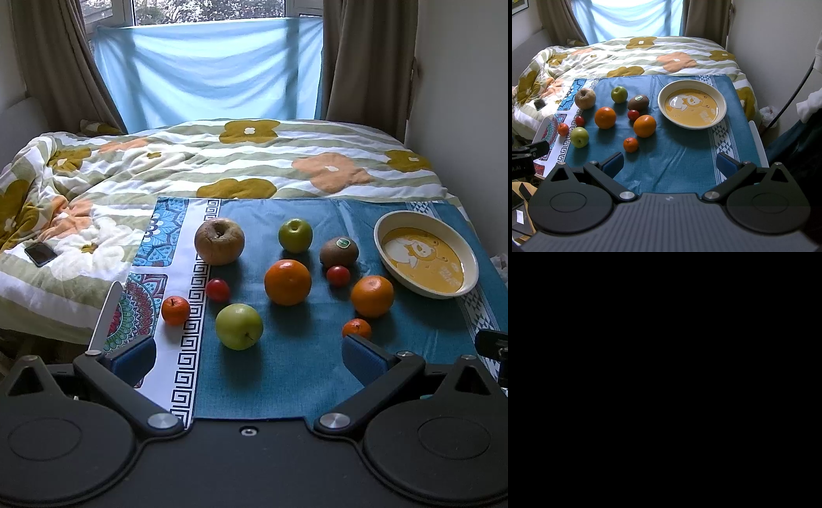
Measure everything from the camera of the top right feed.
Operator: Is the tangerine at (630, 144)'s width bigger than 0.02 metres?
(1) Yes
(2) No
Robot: (1) Yes
